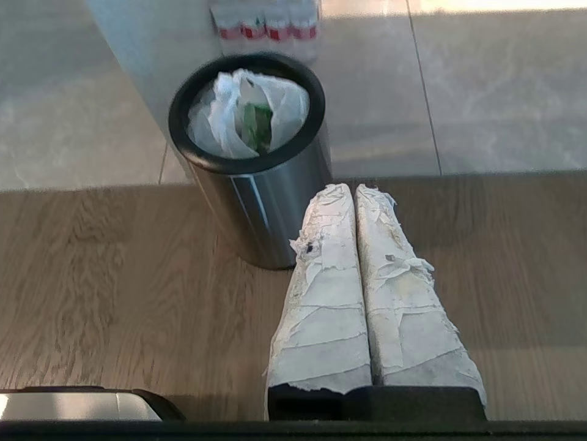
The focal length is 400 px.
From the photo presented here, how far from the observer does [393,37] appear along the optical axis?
3.464ft

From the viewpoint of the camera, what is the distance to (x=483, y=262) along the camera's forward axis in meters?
0.742

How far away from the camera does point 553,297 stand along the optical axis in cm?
70.1

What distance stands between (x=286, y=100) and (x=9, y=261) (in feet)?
2.283

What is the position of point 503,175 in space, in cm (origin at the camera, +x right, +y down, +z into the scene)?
(45.6, -9.7, 82.9)

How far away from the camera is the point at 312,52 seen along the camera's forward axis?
1.014 metres

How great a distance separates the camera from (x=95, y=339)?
746 millimetres

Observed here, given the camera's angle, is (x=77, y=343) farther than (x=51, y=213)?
No

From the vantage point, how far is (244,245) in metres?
0.701

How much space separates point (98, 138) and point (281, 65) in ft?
2.022

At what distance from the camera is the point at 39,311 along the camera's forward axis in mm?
783

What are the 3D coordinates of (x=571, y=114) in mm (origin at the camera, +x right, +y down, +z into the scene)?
(659, -250, 890)

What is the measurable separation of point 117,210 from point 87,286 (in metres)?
0.170

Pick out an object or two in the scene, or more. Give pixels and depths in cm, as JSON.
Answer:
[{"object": "steel bin", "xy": [267, 196], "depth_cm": 54.2}]

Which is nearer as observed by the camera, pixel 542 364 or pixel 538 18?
pixel 542 364

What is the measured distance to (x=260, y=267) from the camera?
30.32 inches

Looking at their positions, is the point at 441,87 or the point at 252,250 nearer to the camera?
the point at 252,250

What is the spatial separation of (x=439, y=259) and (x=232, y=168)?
467 millimetres
